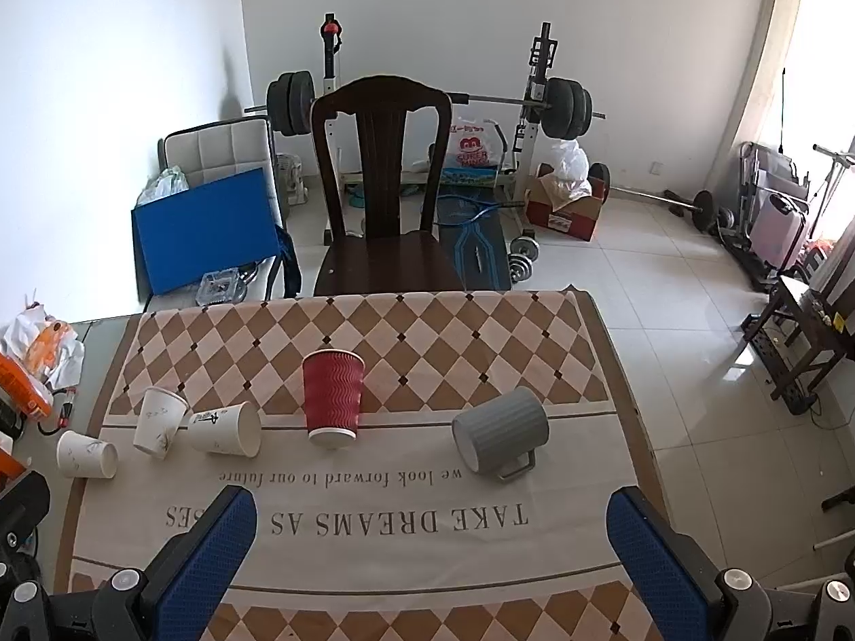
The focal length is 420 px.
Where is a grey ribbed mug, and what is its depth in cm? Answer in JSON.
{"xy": [504, 430], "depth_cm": 50.1}
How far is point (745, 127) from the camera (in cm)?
188.2
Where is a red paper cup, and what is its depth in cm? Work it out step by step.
Pixel: (331, 371)
Opposite edges: (333, 349), (333, 448)
Apparent size = 448 − 349 = 99 px
True size ≈ 13.2 cm
Depth = focal length × true size ÷ apparent size = 420 × 13.2 ÷ 99 = 56.0 cm
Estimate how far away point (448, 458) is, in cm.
55.9
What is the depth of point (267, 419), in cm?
57.8
